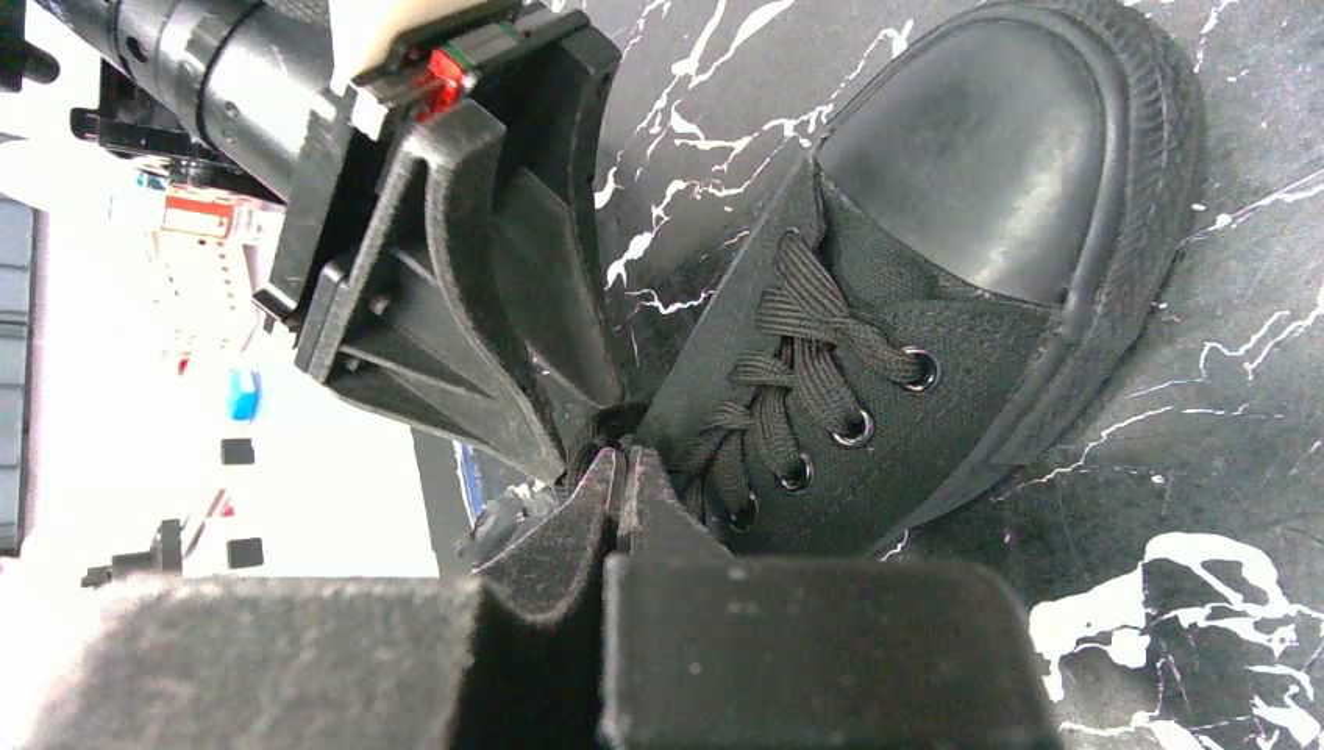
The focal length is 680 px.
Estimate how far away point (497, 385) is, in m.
0.193
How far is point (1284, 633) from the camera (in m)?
0.123
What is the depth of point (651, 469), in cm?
12.6
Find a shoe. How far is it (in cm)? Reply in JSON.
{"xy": [921, 324], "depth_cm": 12.9}
